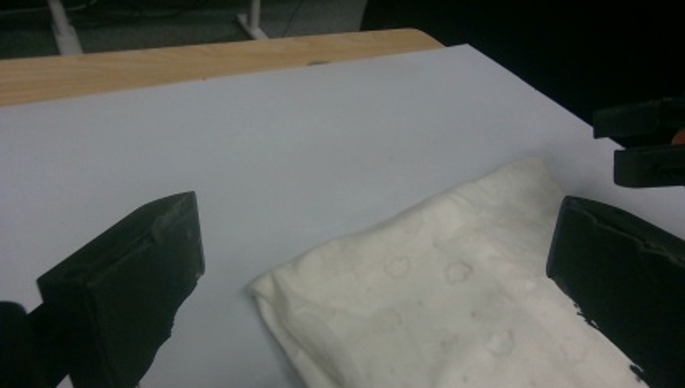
is the garment at column 451, row 298 closer than 11 cm to the camera
(Y/N)
N
The surface at column 328, row 283: more than 10 cm from the lens or not? (Y/N)
Y
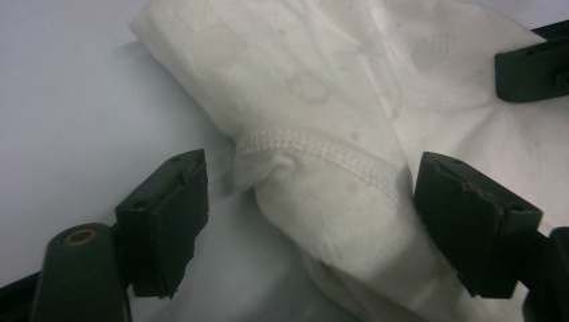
is the stitched hem at column 322, row 153 closer than 20 cm to the camera
(Y/N)
Y
The surface at column 263, row 87: more than 7 cm from the lens or not? (Y/N)
Y
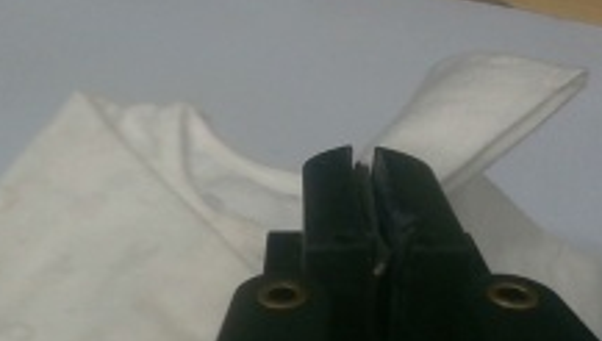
is the surface at column 334, row 164 closer than 7 cm to the camera
(Y/N)
N
The surface at column 403, row 214: more than 10 cm from the lens or not? (Y/N)
N
